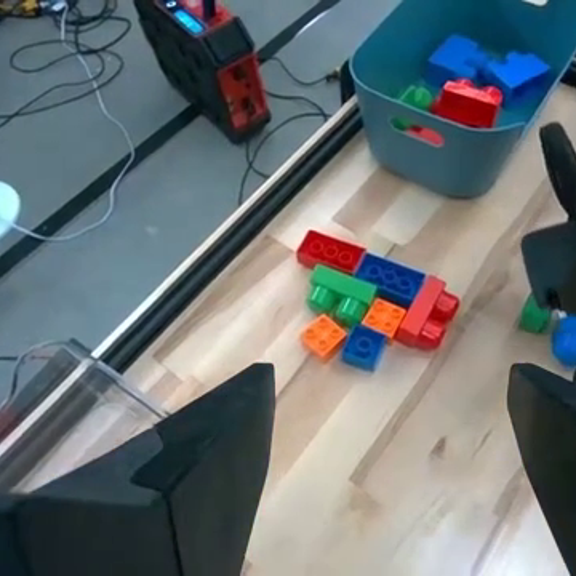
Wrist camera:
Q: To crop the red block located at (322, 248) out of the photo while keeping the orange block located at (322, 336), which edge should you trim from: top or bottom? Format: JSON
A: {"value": "top"}
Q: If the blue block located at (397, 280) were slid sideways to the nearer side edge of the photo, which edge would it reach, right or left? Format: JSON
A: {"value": "right"}
